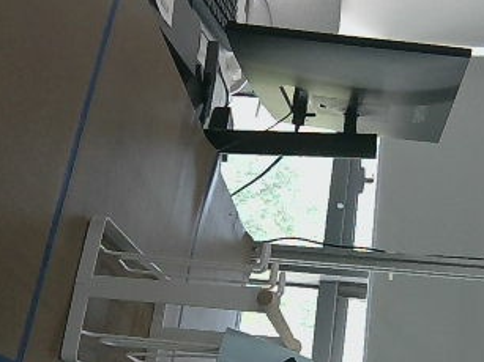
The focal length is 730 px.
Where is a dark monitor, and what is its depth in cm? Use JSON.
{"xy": [387, 88], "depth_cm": 107.1}
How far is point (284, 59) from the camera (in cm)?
101.1
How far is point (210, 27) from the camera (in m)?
1.325
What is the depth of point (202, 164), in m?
1.015
